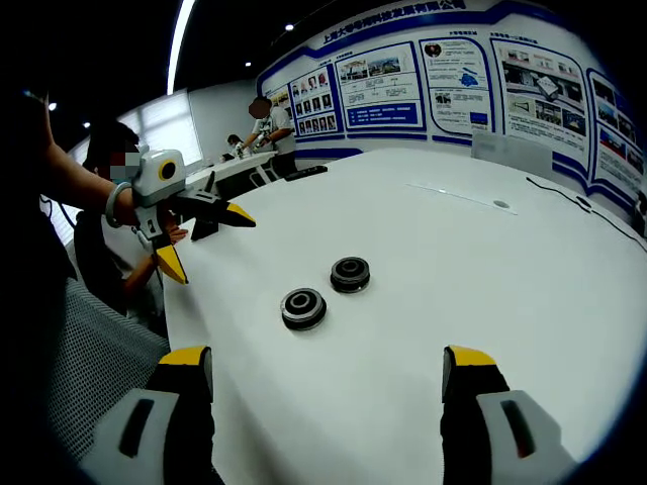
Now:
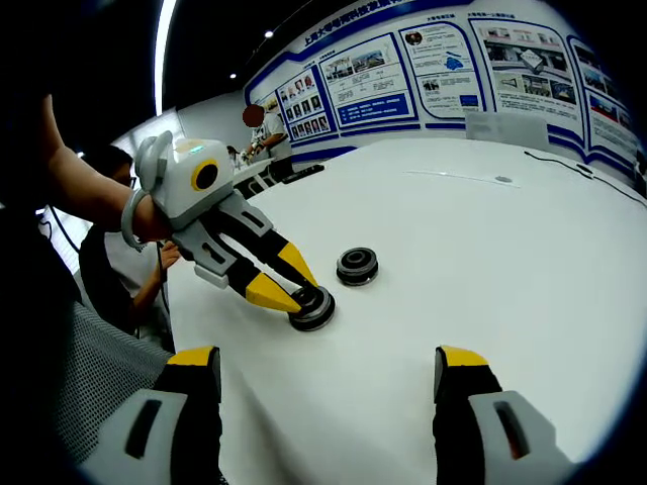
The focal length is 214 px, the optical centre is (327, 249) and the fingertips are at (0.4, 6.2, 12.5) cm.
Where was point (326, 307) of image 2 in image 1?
[318, 310]
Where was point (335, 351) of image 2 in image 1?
[326, 354]
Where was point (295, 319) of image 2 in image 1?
[287, 318]
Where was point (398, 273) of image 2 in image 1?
[389, 284]
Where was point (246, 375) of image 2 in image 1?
[236, 372]
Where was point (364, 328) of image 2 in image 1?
[353, 334]
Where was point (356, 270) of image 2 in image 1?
[349, 278]
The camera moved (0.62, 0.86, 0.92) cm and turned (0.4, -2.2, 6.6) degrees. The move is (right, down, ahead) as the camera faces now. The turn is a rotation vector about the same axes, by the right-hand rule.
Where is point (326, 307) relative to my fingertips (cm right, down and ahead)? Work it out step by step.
Same point in image 1: (318, 310)
Lens distortion: small
Without the rotation = (318, 310) rotated by (-0.4, 2.2, -6.6) degrees = (333, 312)
Disparity in x = 333 - 326 = 7 px, too small to triangulate
Depth ≈ 17.8 cm
Right of the camera ≈ -0.1 cm
Down from the camera ≈ 5.0 cm
From the fingertips = (right, down, depth) - fingertips = (-0.1, 5.0, 17.8) - (0.4, 6.2, 12.5) = (-0.5, -1.2, 5.3) cm
Between the fingers? no
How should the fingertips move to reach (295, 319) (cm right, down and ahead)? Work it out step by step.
Same point in image 1: (287, 318)
Lens distortion: small
Without the rotation = (287, 318) rotated by (-0.4, 2.2, -6.6) degrees = (304, 323)
Disparity in x = 304 - 295 = 9 px, too small to triangulate
Depth ≈ 17.5 cm
Right of the camera ≈ -2.7 cm
Down from the camera ≈ 6.0 cm
From the fingertips = (right, down, depth) - fingertips = (-2.7, 6.0, 17.5) - (0.4, 6.2, 12.5) = (-3.1, -0.2, 5.0) cm
Between the fingers? no
